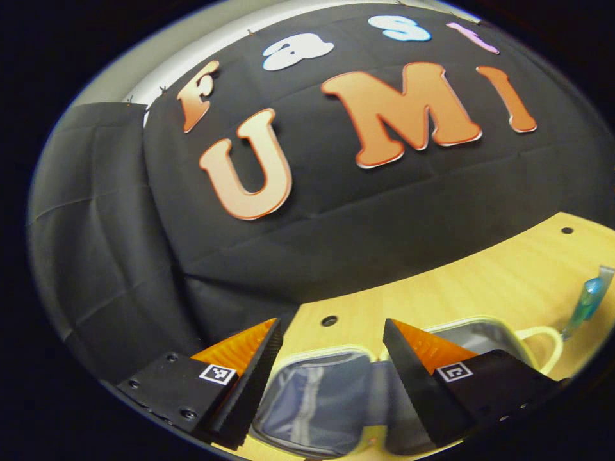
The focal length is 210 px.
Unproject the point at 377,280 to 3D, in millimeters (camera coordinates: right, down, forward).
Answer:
(218, 180, 599)

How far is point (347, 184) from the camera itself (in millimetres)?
519

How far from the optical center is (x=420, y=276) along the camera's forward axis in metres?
0.566

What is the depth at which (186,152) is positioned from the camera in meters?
0.624

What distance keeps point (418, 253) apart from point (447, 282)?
0.435 ft

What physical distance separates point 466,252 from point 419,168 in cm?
33.6

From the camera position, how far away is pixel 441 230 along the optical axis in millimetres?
493

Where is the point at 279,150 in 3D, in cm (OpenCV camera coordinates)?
(-8.3, -25.2, 53.2)

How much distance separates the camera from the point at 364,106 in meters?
0.432

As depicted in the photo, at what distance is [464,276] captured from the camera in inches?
17.39

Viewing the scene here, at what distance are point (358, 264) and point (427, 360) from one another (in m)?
0.537

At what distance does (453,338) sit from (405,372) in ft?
0.995

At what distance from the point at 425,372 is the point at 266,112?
674 mm

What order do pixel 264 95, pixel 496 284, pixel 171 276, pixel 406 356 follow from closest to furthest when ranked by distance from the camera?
pixel 406 356, pixel 496 284, pixel 264 95, pixel 171 276

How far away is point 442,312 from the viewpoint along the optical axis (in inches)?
14.82

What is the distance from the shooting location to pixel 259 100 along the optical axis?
1.670 ft

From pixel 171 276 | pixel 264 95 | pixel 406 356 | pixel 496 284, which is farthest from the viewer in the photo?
pixel 171 276

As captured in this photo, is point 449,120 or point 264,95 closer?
point 449,120

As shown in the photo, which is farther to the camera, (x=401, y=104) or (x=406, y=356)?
(x=401, y=104)

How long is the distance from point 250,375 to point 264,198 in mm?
549

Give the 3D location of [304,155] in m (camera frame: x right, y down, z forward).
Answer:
(-0.012, -0.230, 0.520)

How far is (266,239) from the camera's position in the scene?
63.5 centimetres

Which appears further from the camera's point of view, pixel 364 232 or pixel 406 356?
pixel 364 232
